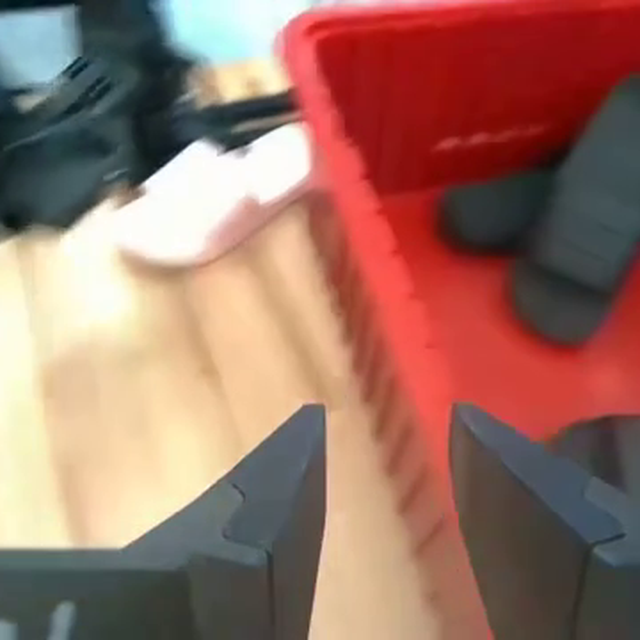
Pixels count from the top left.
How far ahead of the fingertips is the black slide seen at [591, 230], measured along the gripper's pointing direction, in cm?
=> 39.1
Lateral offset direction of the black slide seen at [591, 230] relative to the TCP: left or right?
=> right
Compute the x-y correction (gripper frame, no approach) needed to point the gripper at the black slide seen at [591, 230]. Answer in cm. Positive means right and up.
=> (20.0, -4.3)
